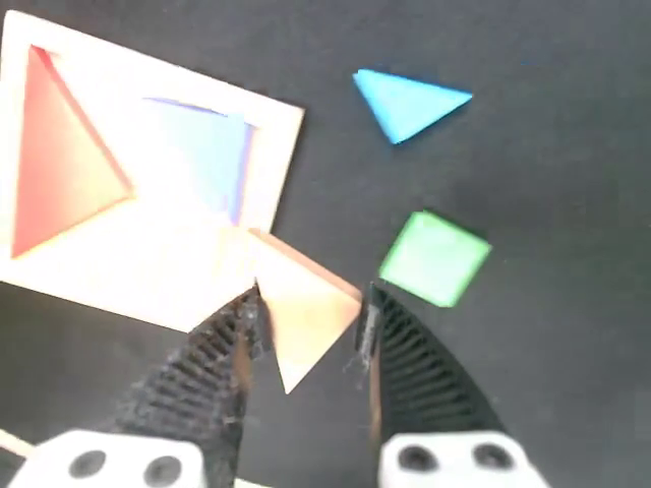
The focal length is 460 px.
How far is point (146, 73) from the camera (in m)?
0.193
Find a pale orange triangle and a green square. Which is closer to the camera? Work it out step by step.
Pale orange triangle: at (300, 310), depth ~ 12.5 cm
Green square: at (435, 258), depth ~ 21.1 cm
Depths: 12.5 < 21.1
Closer: pale orange triangle
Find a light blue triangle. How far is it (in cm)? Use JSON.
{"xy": [409, 101], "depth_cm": 19.1}
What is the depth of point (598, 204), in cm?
21.5
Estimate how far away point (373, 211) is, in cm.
21.5
